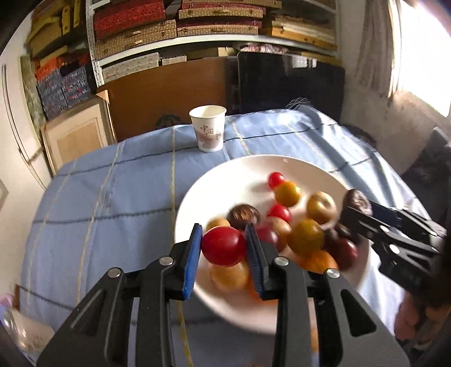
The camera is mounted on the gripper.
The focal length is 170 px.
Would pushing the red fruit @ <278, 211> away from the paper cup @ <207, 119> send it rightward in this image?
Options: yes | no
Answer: yes
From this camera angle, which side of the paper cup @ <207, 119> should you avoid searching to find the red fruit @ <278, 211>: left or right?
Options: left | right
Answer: left
